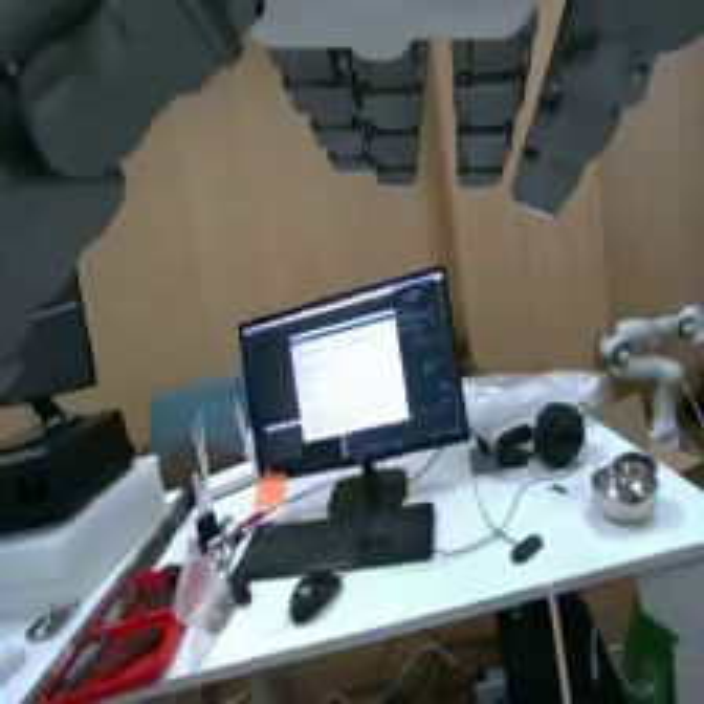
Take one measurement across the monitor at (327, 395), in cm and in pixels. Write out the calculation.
Physical size ≈ 53.3 cm
Edge pixels: (251, 407), (459, 377)
Size in the image = √((459 - 251)² + (407 - 377)²) = 210 px
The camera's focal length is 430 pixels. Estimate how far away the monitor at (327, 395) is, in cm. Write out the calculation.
Distance from the camera = focal length × physical size / size in the image = 430 × 53.3 / 210 = 109.1 cm
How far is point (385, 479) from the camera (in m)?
1.137
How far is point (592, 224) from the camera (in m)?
2.515
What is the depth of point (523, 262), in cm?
253.9
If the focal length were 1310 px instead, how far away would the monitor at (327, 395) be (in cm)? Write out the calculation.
Distance from the camera = focal length × physical size / size in the image = 1310 × 53.3 / 210 = 332.5 cm
